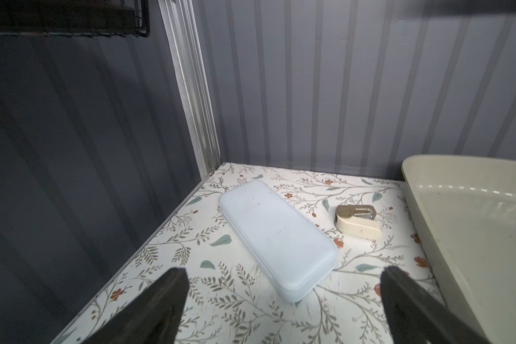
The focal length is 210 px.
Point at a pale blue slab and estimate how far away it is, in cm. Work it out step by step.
Pixel: (273, 234)
Opposite edges: (251, 254), (304, 216)
Size in pixels = √((304 - 251)² + (254 - 216)²) = 65 px
Real size ≈ 9.0 cm
Distance = focal length · real size / size in pixels = 210 · 9.0 / 65 = 29.1 cm
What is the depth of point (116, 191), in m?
0.325
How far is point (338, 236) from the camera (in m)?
0.315
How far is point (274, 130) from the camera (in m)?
0.485
